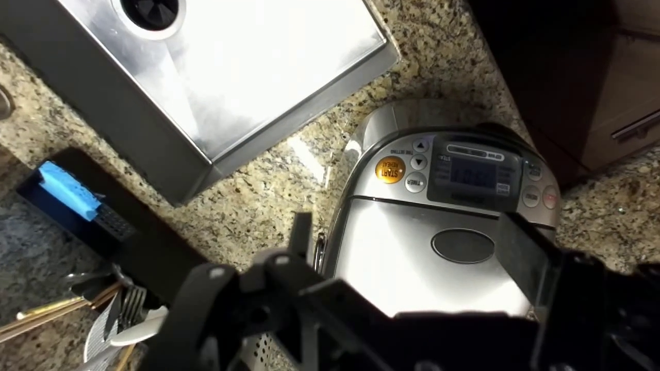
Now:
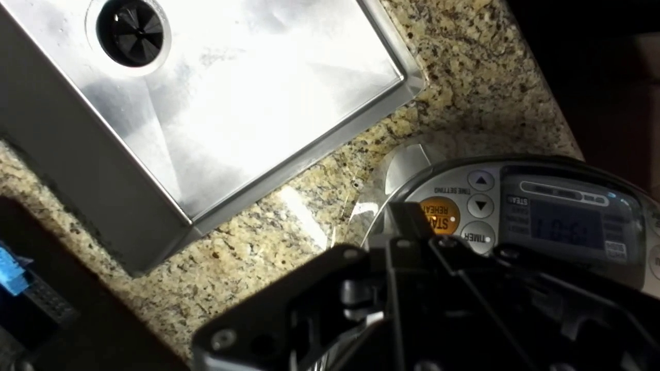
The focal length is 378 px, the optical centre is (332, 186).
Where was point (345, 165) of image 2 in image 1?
[336, 121]
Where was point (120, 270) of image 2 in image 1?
[164, 201]
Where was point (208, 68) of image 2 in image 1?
[218, 32]
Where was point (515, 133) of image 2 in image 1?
[466, 97]
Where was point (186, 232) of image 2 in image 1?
[208, 170]
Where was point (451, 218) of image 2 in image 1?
[400, 170]
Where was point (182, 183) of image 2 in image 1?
[201, 131]
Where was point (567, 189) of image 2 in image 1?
[477, 149]
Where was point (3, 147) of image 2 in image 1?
[67, 108]
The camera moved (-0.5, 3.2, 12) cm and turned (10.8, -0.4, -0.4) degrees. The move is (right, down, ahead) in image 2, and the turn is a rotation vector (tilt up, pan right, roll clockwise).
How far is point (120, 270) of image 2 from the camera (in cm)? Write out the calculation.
In image 1: (164, 201)
Lens distortion: small
Corrected for the turn = (164, 201) rotated by (-10.8, 0.4, 0.4) degrees = (163, 272)
Shift in x = 163 - 120 = 43 px
Pixels from centre = 163 - 332 = -169 px
Depth = (focal length * move right - pixels from centre * move ahead) / shift = (378 * (-0.5) - (-169) * 12) / 43 = (-189 - (-2028)) / 43 = 1839 / 43 = 42.8 cm
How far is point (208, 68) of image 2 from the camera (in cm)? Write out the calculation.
In image 1: (218, 32)
Lens distortion: small
Corrected for the turn = (218, 32) rotated by (-10.8, 0.4, 0.4) degrees = (228, 110)
Shift in y = 110 - 68 = 42 px
Pixels from centre = 110 - 186 = -76 px
Depth = (focal length * move down - pixels from centre * move ahead) / shift = (378 * 3.2 - (-76) * 12) / 42 = (1209.6 - (-912)) / 42 = 2121.6 / 42 = 50.5 cm
